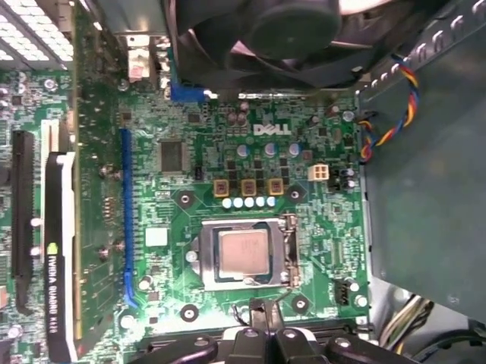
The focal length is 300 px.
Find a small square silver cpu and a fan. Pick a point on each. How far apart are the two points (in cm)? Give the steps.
Small square silver cpu: pixel (244, 248), depth ~ 19.8 cm
Fan: pixel (248, 28), depth ~ 10.8 cm
Offset across the image ~ 9.8 cm
Depth offset = 19.8 - 10.8 = 9.0 cm
Total distance = sqrt(offset across the image**2 + depth offset**2) = sqrt(9.8**2 + 9.0**2) = 13.3 cm
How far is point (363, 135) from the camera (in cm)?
22.0
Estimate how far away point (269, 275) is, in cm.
19.9
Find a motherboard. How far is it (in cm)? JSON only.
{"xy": [168, 211], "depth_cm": 20.0}
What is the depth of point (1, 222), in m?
0.19
